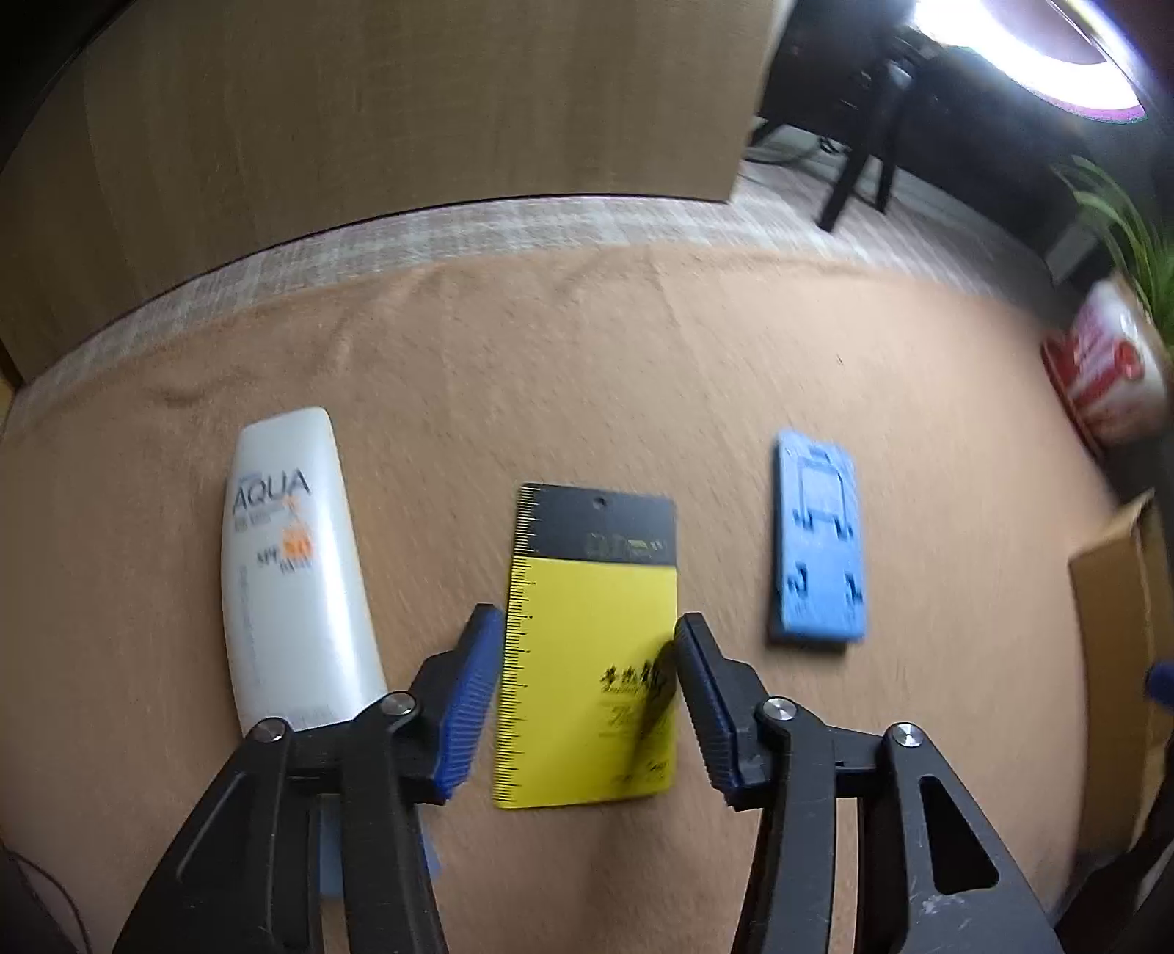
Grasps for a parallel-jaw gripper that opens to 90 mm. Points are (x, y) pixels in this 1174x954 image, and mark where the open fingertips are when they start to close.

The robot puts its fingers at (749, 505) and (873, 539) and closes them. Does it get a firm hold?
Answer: Yes

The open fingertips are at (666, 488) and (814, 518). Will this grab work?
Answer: No

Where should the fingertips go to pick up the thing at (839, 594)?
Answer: [[745, 520], [875, 550]]

